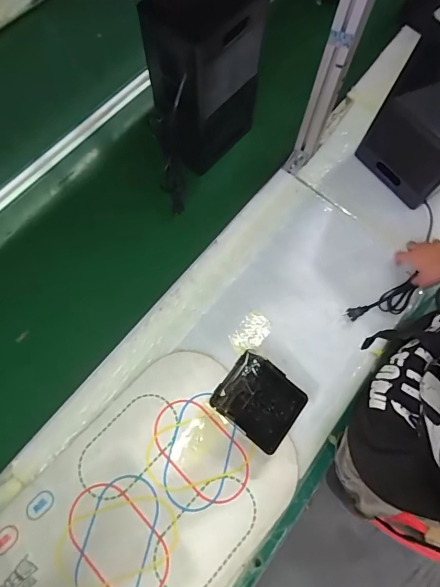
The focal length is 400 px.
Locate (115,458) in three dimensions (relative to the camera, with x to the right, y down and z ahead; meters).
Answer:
(-0.181, 0.283, 0.714)

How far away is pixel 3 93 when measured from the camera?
1075 millimetres

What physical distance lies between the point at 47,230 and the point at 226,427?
583 millimetres

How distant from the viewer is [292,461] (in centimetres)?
72.2

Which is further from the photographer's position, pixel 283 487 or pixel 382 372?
pixel 283 487

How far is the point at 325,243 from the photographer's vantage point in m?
0.860

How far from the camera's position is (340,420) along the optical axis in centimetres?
75.1

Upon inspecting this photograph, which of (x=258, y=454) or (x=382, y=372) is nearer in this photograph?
(x=382, y=372)

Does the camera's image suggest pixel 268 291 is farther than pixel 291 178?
No

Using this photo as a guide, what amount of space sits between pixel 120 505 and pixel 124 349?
258 mm

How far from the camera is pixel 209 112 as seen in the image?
0.741 m

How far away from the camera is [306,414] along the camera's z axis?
0.759m

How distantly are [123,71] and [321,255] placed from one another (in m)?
0.861

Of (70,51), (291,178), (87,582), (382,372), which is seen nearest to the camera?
(382,372)

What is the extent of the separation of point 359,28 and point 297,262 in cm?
43.2

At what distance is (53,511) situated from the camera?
69.0cm

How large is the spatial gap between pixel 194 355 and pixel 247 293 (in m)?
0.161

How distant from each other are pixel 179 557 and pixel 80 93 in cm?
120.4

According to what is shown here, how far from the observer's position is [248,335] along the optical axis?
75.6 centimetres

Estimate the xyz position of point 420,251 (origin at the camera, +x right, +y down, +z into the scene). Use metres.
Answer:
(0.380, -0.082, 0.743)

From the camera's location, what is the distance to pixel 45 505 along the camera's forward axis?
69.0 centimetres

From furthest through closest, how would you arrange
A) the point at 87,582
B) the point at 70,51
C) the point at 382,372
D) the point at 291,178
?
the point at 70,51 → the point at 291,178 → the point at 87,582 → the point at 382,372

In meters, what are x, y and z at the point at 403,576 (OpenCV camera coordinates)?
(0.579, 0.886, 1.327)
